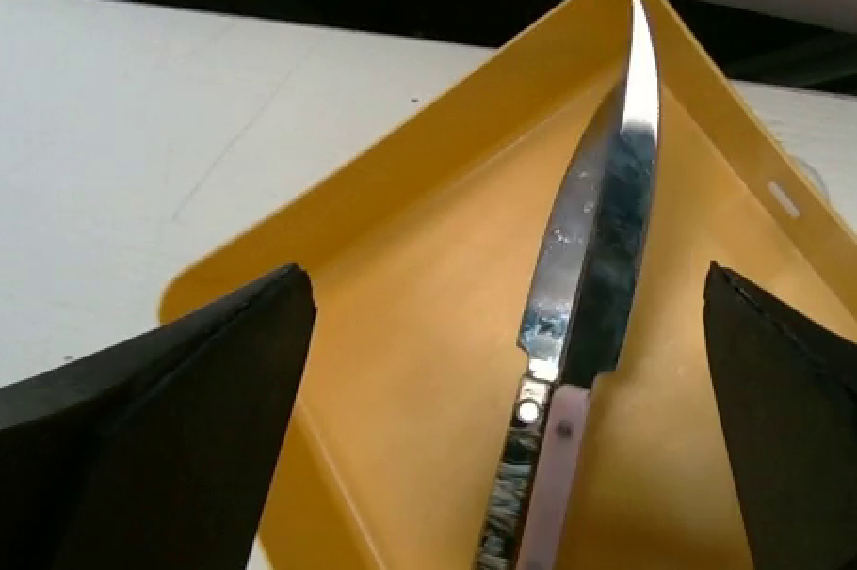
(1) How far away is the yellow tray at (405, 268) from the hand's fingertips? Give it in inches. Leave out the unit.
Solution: 5.9
